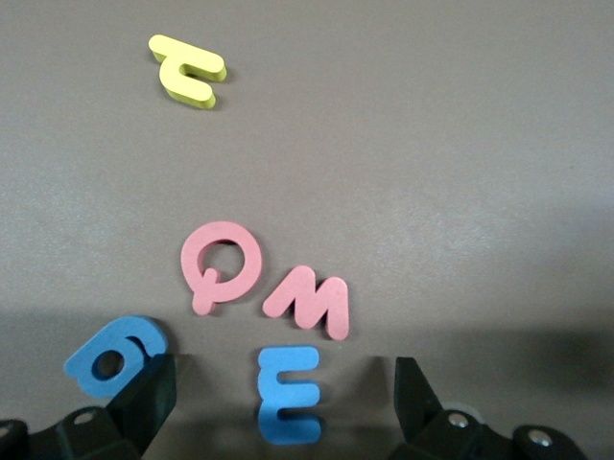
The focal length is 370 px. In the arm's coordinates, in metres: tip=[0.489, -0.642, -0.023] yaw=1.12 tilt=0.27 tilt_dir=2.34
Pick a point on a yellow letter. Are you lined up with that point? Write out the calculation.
Yellow letter: pixel (182, 59)
Where the gripper would land: (286, 374)
Offset right in the picture ≈ -0.044 m
Offset up in the picture ≈ 0.135 m
Picture right, in the arm's axes = (cos(yaw), sin(yaw)) = (cos(1.12), sin(1.12)) = (0.436, 0.900)
Picture up, in the arm's axes = (-sin(yaw), cos(yaw)) = (-0.900, 0.436)
Move = offset right × picture right + offset up × picture up = -0.044 × (0.436, 0.900) + 0.135 × (-0.900, 0.436) = (-0.141, 0.019) m
Goal = tip + move = (0.489, -0.642) + (-0.141, 0.019) = (0.348, -0.623) m
Length of the move = √((-0.141)² + 0.019²) = 0.142 m
Lined up (within 0.02 m)? 0.142 ≥ 0.02, so no
